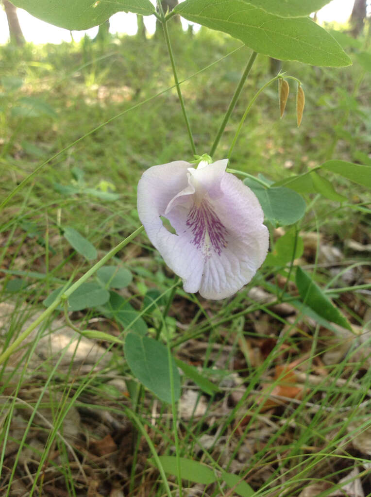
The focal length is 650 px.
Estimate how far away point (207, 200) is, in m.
0.22
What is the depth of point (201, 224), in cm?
22.6
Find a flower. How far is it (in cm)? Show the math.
Pixel: (203, 225)
Endpoints: (159, 166), (247, 282)
Size in pixels = √((247 − 159)² + (282 − 166)²) = 146 px
True size ≈ 5.0 cm
Distance from the camera = focal length × true size / size in pixels = 650 × 5.0 / 146 = 22.3 cm
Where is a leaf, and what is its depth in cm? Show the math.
Pixel: (151, 366)
Endpoints: (128, 333), (177, 400)
Size in pixels = √((177 − 128)² + (400 − 333)²) = 83 px
True size ≈ 3.2 cm
Distance from the camera = focal length × true size / size in pixels = 650 × 3.2 / 83 = 25.1 cm
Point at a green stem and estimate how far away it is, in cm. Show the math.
Pixel: (233, 101)
Endpoints: (210, 155), (255, 52)
Size in pixels = √((255 − 210)² + (155 − 52)²) = 112 px
True size ≈ 4.2 cm
Distance from the camera = focal length × true size / size in pixels = 650 × 4.2 / 112 = 24.4 cm
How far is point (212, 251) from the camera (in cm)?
22.5
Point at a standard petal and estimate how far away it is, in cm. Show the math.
Pixel: (154, 227)
Endpoints: (154, 166), (188, 290)
Size in pixels = √((188 − 154)² + (290 − 166)²) = 129 px
True size ≈ 4.3 cm
Distance from the camera = focal length × true size / size in pixels = 650 × 4.3 / 129 = 21.7 cm
